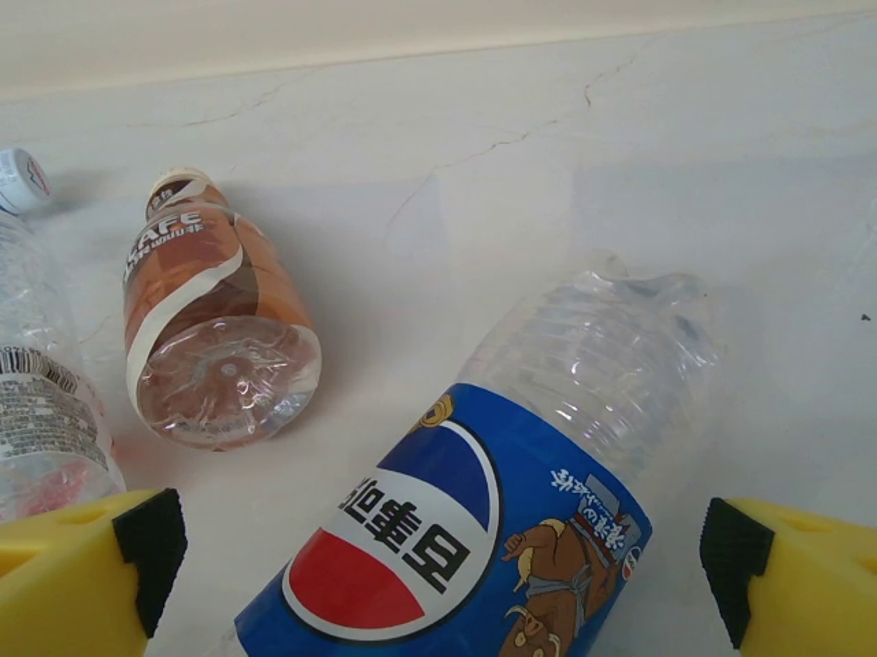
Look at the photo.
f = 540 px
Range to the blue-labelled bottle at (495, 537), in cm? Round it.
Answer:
Around 11 cm
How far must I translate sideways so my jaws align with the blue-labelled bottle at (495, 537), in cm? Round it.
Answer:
Right: 1 cm
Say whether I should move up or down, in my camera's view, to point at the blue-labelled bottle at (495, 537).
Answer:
Down
